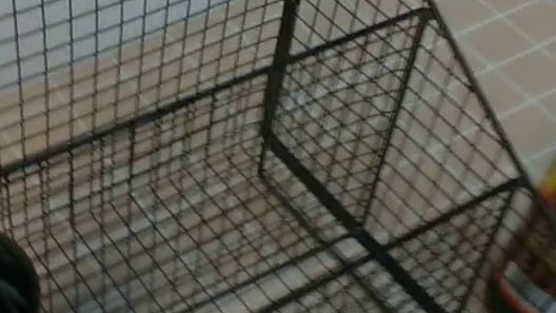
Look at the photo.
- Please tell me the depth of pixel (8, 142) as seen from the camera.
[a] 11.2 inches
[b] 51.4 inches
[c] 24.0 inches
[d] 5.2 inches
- [c] 24.0 inches
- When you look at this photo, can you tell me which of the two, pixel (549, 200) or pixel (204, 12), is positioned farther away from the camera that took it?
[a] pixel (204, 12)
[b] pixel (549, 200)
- [a] pixel (204, 12)
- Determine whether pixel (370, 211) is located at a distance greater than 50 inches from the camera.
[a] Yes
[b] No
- [b] No
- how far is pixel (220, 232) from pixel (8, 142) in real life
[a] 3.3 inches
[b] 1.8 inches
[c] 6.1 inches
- [c] 6.1 inches
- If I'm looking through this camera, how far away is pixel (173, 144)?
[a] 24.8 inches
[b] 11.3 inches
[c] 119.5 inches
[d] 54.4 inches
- [a] 24.8 inches
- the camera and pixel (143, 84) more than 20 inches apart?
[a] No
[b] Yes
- [b] Yes
